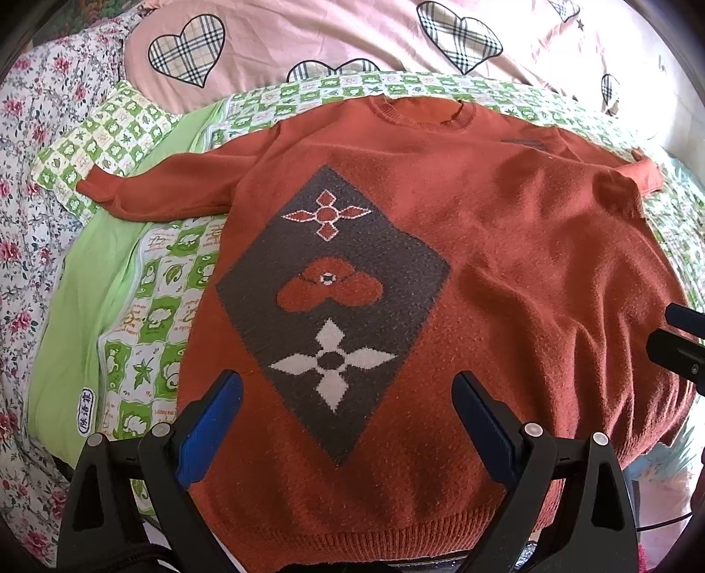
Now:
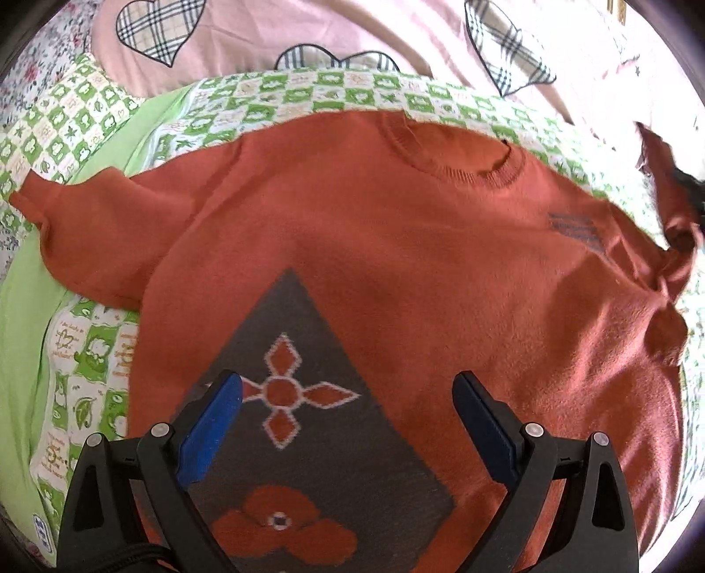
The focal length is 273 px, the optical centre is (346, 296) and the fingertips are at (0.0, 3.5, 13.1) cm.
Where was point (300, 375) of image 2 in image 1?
[336, 205]
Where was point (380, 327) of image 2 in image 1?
[382, 184]
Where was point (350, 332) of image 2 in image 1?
[364, 186]
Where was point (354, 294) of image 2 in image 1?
[365, 171]
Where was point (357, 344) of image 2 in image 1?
[369, 191]
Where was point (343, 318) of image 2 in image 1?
[360, 180]
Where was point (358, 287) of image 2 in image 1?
[367, 168]
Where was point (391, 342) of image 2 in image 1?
[391, 191]
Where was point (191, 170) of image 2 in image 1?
[246, 144]
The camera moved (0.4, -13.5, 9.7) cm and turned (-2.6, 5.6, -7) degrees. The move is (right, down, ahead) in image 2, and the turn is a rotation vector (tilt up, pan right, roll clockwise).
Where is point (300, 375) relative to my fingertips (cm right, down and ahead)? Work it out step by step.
Same point in image 1: (336, 205)
Lens distortion: small
Without the rotation = (336, 205) rotated by (2.6, -5.6, 7) degrees = (321, 188)
Parallax in y = 188 - 375 = -187 px
Pixels from centre = 188 - 296 = -108 px
Depth = (focal length · move down - pixels from centre · move ahead) / parallax = (273 · (-13.5) - (-108) · 9.7) / (-187) = (-3685.5 - (-1047.6)) / (-187) = -2637.9 / (-187) = 14.1 cm
Right of the camera ≈ -2.5 cm
Down from the camera ≈ 4.3 cm
From the fingertips = (right, down, depth) - fingertips = (-2.5, 4.3, 14.1) - (0.0, 3.5, 13.1) = (-2.5, 0.8, 1.0) cm
Between the fingers? maybe
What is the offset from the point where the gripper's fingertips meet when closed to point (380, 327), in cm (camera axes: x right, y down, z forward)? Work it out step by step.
Same point in image 1: (382, 184)
Lens distortion: too large to triangulate
Depth ≈ 14.1 cm
Right of the camera = (x - centre x) · depth / focal length = (380 - 346) · 14.1 / 273 = 1.8 cm
Down from the camera = (y - centre y) · depth / focal length = (327 - 296) · 14.1 / 273 = 1.6 cm
From the fingertips = (right, down, depth) - fingertips = (1.8, 1.6, 14.1) - (0.0, 3.5, 13.1) = (1.8, -1.9, 1.0) cm
Between the fingers? maybe
